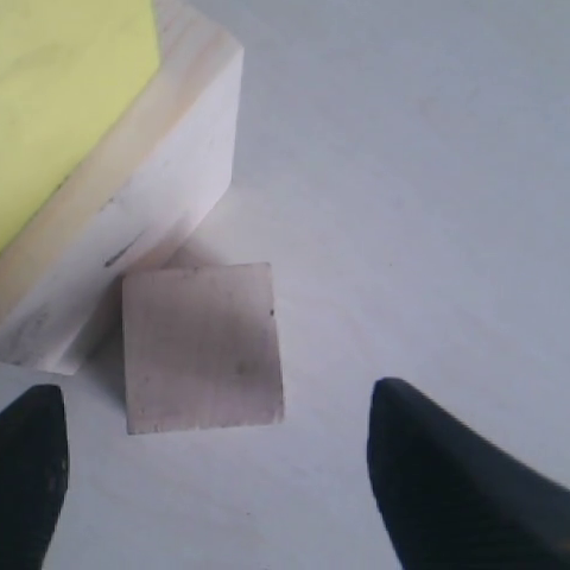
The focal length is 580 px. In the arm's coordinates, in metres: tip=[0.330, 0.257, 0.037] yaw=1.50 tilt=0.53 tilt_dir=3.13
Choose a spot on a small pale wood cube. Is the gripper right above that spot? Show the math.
Small pale wood cube: at (203, 362)
Where the gripper would land: (218, 418)
Offset right in the image ~ -0.003 m
Offset up in the image ~ 0.014 m
Image right, in the arm's axes = (cos(yaw), sin(yaw)) = (cos(1.50), sin(1.50)) = (0.071, 0.997)
Image up, in the arm's axes = (-sin(yaw), cos(yaw)) = (-0.997, 0.071)
Move = offset right * image right + offset up * image up = -0.003 * (0.071, 0.997) + 0.014 * (-0.997, 0.071) = (-0.014, -0.002) m
New position = tip + move = (0.330, 0.257) + (-0.014, -0.002) = (0.316, 0.255) m
Length of the move = sqrt((-0.014)**2 + (-0.002)**2) = 0.014 m
Lined up (within 0.02 m)? 0.014 < 0.02, so yes
